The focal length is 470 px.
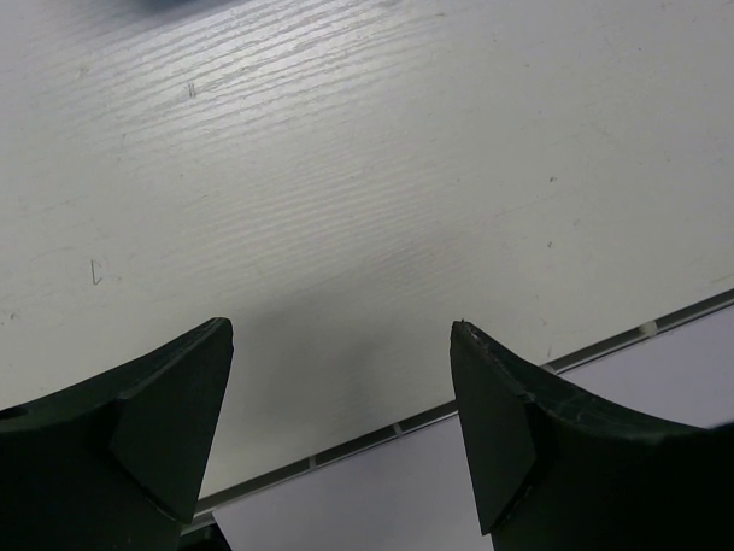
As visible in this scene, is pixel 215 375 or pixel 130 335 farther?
pixel 130 335

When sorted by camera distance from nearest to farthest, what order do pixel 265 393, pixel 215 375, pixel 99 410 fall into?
pixel 99 410 → pixel 215 375 → pixel 265 393

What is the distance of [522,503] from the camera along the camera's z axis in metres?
0.085

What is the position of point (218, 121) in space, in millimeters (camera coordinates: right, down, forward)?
(-71, -74, 224)

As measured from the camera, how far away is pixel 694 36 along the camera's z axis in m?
0.248

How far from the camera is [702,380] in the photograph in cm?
29.2

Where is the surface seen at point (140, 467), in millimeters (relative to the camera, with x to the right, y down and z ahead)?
(-43, 36, 88)

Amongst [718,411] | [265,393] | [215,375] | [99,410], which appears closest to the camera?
[99,410]

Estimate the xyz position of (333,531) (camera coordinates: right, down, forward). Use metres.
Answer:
(-0.020, 0.152, 0.278)

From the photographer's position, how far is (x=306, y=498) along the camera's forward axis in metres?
0.271

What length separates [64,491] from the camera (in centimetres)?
6.5

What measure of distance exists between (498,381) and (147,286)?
0.196m

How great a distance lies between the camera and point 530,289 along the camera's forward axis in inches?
10.49

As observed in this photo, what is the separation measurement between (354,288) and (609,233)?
146 mm

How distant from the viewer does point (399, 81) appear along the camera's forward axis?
0.232m

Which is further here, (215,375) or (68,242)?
(68,242)

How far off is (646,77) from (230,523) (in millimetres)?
335

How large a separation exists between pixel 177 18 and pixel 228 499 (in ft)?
0.829

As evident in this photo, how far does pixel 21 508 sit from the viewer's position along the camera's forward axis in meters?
0.059

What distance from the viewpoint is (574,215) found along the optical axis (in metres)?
0.260

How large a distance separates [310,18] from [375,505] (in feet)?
0.871

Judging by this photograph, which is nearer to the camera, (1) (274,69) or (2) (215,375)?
(2) (215,375)

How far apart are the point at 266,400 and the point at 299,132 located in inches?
5.65
